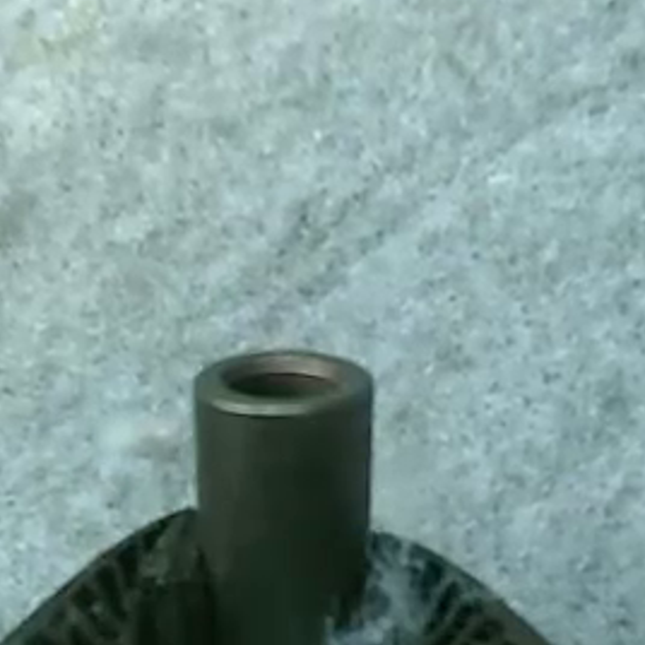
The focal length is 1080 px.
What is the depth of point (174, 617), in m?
0.109
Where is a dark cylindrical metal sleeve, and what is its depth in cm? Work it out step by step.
Location: (282, 417)
Opposite edges: (198, 534), (367, 534)
Apparent size = 367 − 198 = 169 px
Actual size ≈ 1.7 cm
Depth = focal length × actual size ÷ apparent size = 1080 × 1.7 ÷ 169 = 10.9 cm
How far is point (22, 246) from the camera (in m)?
0.175
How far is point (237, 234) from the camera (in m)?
0.167
